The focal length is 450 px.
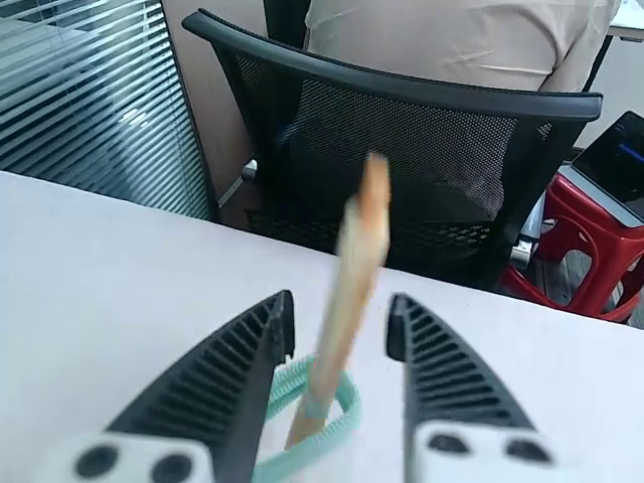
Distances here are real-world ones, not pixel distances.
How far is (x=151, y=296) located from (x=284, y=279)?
0.144 m

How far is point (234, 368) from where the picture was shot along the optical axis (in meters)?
0.103

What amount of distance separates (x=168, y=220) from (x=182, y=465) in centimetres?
55.1

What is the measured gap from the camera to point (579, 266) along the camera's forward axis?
158.0 cm

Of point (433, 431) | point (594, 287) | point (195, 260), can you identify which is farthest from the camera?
point (594, 287)

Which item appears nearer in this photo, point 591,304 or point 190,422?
point 190,422

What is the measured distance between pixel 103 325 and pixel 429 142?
1.433ft

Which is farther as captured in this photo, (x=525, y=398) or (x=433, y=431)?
(x=525, y=398)

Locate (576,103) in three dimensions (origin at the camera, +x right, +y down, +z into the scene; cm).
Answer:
(27.7, -15.9, 52.0)

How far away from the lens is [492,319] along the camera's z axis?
1.565 feet

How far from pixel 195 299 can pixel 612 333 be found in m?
0.437

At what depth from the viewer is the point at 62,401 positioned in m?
0.404

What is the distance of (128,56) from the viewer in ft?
3.669

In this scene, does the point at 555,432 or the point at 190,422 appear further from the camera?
the point at 555,432

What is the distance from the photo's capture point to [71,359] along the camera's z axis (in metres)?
0.436

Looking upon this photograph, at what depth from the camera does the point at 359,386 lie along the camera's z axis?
417 mm

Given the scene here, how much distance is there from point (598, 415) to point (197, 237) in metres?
0.463

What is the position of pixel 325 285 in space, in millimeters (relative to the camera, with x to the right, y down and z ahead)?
(-9, 49, 509)

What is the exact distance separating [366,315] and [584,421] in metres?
0.216

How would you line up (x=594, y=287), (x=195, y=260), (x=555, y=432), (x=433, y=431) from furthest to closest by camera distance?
(x=594, y=287) > (x=195, y=260) > (x=555, y=432) > (x=433, y=431)

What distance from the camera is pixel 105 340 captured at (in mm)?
452

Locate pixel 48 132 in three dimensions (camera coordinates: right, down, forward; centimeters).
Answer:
(-59.7, -23.0, 95.5)

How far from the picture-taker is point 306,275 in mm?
519
